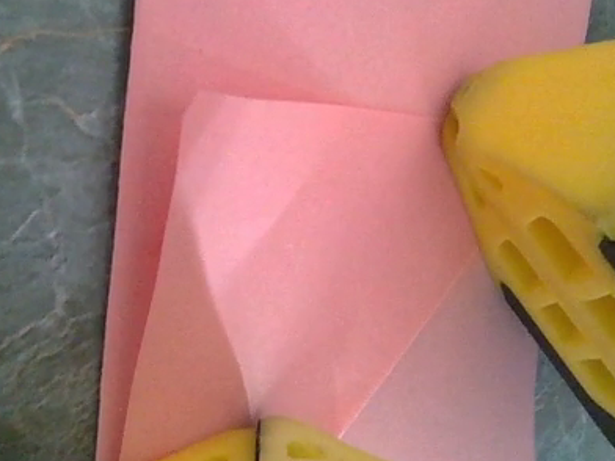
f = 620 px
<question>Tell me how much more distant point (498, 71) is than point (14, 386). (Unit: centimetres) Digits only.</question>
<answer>3</answer>
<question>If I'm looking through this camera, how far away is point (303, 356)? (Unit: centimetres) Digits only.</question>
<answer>10</answer>
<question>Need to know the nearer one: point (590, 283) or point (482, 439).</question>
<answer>point (590, 283)</answer>
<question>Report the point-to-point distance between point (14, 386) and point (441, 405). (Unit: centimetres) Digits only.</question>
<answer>8</answer>
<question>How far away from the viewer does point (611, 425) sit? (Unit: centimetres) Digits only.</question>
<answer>11</answer>
